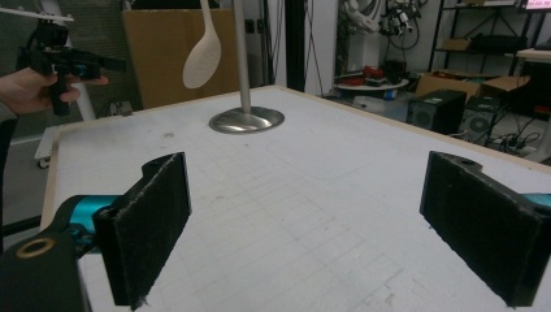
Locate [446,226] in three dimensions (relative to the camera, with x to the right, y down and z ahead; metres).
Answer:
(0.050, 0.021, 0.083)

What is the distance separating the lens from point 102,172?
0.39m

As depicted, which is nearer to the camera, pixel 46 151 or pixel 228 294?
pixel 228 294

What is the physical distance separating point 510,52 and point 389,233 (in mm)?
2919

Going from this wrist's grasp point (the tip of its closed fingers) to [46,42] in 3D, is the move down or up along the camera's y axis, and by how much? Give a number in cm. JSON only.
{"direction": "up", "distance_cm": 18.5}

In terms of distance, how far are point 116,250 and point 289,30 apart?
159.0 centimetres

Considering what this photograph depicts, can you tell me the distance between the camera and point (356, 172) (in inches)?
14.23

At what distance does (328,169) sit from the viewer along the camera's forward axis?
0.37 metres

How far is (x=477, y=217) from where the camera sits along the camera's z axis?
0.07 meters

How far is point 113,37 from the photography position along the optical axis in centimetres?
238.7

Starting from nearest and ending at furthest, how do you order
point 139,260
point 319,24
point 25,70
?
point 139,260, point 25,70, point 319,24

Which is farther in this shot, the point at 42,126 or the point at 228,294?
the point at 42,126

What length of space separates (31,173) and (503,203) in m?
2.48

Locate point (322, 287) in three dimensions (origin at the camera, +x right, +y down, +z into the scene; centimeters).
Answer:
(3.6, 9.9, 21.1)

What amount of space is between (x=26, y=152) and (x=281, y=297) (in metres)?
2.79

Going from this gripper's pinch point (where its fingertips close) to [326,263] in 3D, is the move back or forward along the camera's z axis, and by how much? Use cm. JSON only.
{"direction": "forward", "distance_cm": 11.9}

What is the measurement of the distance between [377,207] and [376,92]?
3054mm

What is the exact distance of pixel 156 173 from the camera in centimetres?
7.8

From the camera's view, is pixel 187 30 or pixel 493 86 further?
pixel 493 86

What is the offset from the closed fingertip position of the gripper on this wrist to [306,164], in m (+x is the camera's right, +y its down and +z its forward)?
(0.033, 0.006, 0.274)

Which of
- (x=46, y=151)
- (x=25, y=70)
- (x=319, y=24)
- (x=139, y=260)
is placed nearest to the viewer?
(x=139, y=260)

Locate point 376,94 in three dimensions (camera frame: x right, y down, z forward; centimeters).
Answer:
(110.7, -67.2, 309.0)

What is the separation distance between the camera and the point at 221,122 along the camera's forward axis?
53.6cm

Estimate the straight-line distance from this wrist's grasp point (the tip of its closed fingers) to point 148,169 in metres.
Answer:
0.06

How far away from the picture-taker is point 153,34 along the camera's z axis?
182.0 cm

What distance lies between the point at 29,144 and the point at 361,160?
2.93 metres

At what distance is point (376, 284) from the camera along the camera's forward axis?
21.3 centimetres
